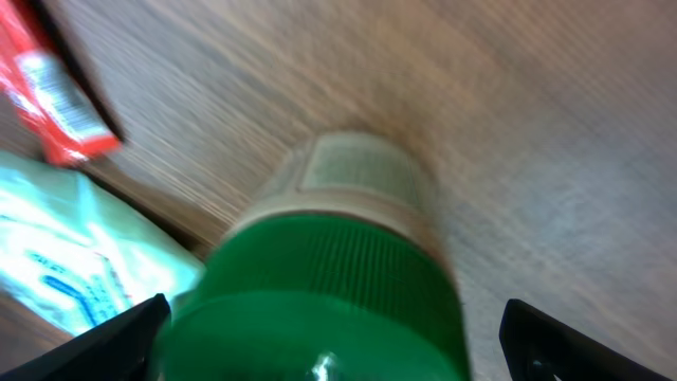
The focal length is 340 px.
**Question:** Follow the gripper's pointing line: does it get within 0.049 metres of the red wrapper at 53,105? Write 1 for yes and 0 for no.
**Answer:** 0

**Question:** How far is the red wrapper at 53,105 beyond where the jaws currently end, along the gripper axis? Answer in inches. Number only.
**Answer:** 2.3

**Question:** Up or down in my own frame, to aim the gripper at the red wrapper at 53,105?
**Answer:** up

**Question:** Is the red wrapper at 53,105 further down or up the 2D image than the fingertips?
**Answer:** up

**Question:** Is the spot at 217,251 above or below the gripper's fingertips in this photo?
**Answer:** above

